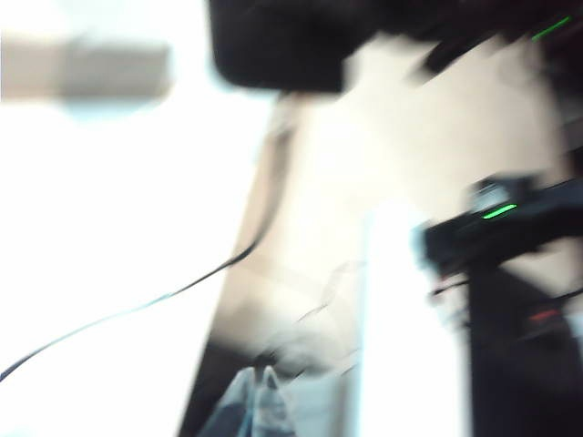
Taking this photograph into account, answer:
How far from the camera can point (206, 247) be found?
330mm

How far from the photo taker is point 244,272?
117.7 centimetres

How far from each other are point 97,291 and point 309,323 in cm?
102.3

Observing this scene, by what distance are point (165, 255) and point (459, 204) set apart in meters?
1.846

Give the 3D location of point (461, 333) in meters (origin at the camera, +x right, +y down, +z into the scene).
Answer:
(0.191, 0.135, 0.491)

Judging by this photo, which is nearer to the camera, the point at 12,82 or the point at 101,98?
the point at 12,82

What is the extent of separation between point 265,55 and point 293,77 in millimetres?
19

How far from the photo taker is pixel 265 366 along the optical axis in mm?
1015

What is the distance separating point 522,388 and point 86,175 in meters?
0.547

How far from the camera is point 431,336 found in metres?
0.459

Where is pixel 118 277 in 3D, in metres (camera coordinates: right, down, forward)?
(-0.122, 0.039, 0.282)

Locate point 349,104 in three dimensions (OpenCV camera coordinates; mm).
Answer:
(209, -482, 1727)

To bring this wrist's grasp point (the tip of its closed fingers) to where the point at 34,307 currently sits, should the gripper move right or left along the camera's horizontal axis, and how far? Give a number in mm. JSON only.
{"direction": "left", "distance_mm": 148}

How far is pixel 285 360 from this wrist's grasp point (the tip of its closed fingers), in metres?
1.041

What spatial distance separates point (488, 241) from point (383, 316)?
12.6 centimetres

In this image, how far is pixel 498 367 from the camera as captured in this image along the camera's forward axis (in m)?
0.513

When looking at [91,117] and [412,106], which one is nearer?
[91,117]

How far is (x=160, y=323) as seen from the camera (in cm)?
28.7

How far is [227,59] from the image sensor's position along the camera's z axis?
0.679 ft

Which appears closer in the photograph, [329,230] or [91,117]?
[91,117]

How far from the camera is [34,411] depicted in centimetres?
22.9

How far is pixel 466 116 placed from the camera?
2.265 metres

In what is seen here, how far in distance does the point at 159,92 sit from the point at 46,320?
20.3cm

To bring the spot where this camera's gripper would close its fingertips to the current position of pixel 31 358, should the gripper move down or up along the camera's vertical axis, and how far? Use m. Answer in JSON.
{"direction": "down", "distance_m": 0.041}

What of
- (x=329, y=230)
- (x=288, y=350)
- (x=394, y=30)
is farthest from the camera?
(x=329, y=230)

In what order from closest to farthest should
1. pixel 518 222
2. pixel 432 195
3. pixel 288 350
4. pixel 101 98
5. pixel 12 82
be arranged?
pixel 12 82, pixel 101 98, pixel 518 222, pixel 288 350, pixel 432 195

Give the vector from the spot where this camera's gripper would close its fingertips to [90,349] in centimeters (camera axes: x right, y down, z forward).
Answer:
(-11.9, 4.2, 16.2)
